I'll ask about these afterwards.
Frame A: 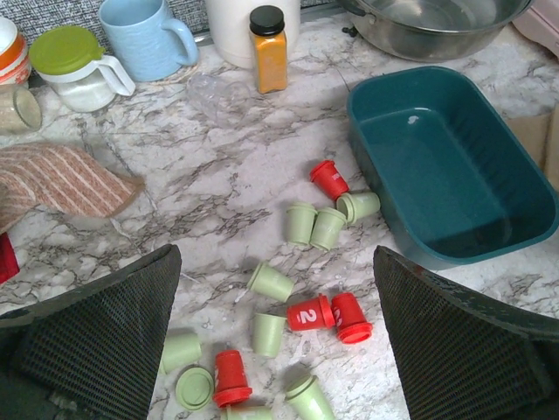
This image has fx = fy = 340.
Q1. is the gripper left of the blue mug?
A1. No.

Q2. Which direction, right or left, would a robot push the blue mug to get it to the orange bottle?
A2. Right.

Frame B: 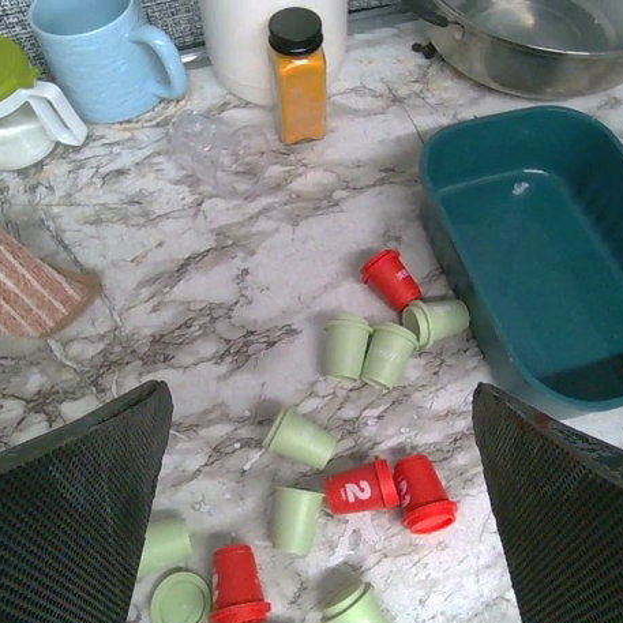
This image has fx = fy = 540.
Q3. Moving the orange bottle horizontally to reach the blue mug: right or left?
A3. Left.

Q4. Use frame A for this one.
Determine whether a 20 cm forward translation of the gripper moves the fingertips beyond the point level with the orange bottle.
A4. No.

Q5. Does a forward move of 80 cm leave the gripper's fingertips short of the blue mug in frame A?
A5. No.

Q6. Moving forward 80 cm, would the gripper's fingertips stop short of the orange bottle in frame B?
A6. No.

